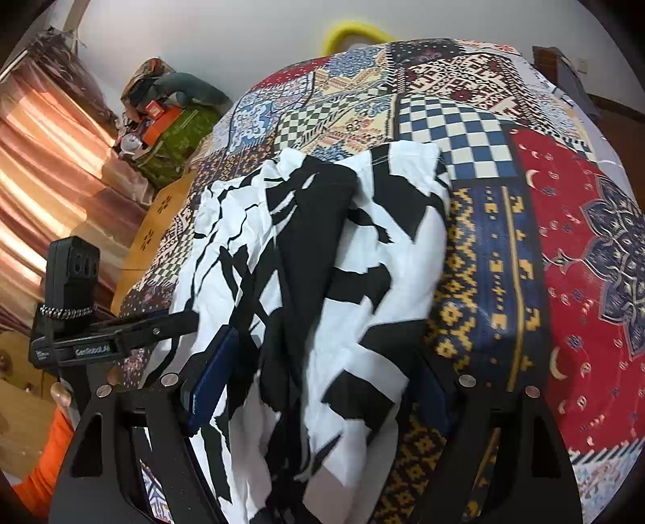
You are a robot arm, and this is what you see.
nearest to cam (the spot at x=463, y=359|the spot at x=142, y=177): The spot at x=463, y=359
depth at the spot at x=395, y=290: 9.2 centimeters
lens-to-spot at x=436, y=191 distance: 10.8 centimeters
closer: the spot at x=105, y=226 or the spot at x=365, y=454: The spot at x=365, y=454
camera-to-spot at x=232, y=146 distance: 50.3 centimeters
